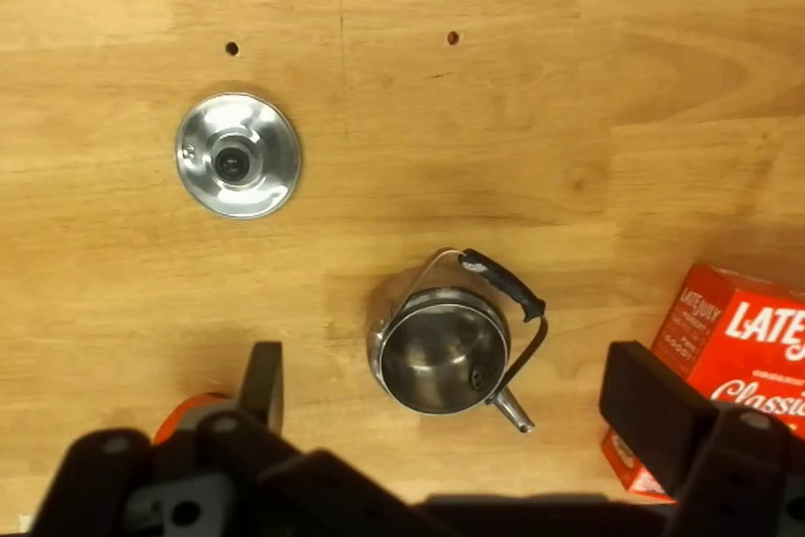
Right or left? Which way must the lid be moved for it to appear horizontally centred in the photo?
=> right
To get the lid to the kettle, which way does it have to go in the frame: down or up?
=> down
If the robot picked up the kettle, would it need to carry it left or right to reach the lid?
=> left
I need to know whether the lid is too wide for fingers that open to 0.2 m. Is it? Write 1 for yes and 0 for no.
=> 0
